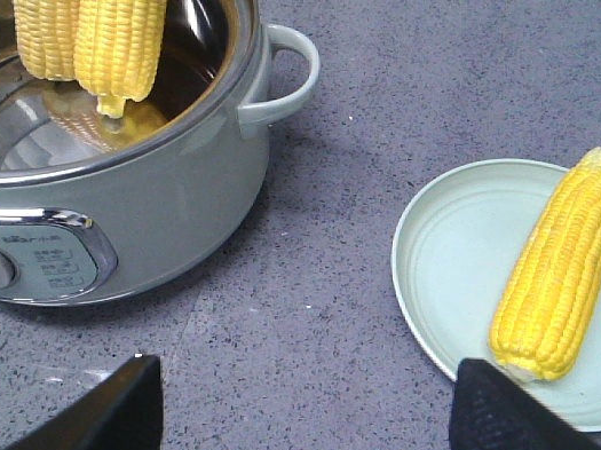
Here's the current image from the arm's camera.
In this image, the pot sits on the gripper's left.
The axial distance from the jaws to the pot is 15.6 cm.
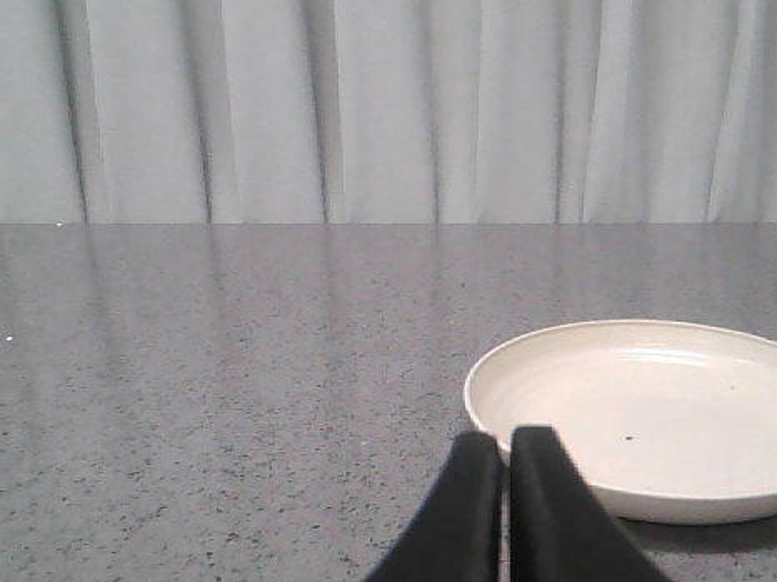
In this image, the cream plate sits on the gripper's right.
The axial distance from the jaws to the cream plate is 25.9 cm.
